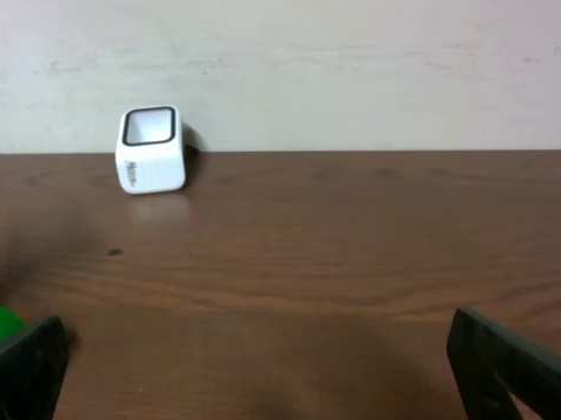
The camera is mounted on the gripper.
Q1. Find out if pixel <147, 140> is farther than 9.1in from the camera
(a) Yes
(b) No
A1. (a) Yes

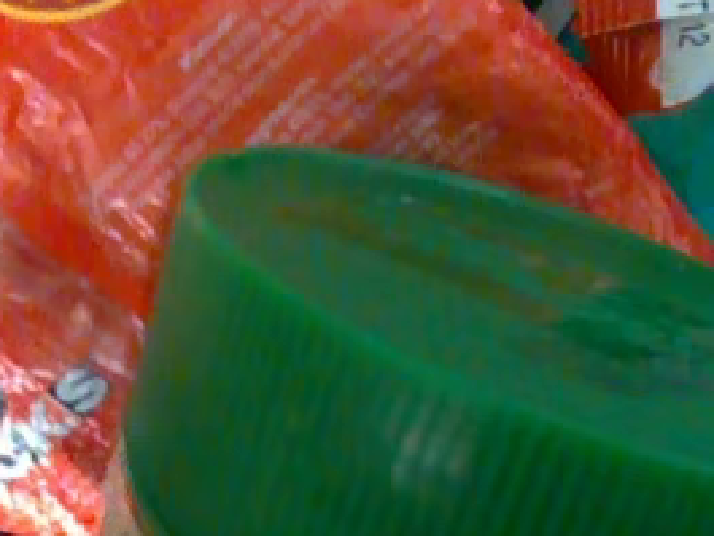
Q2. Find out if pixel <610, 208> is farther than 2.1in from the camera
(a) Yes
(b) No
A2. (a) Yes

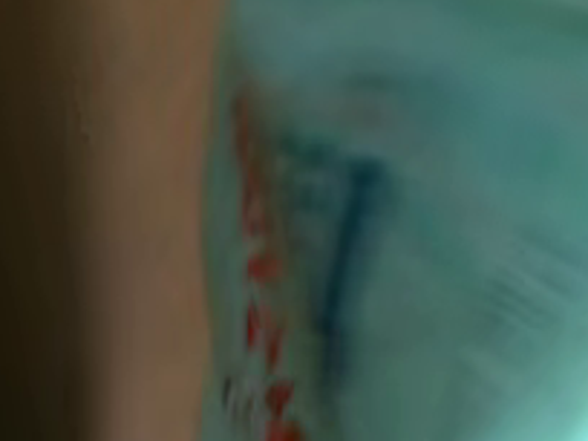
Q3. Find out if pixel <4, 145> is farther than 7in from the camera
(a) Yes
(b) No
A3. (b) No

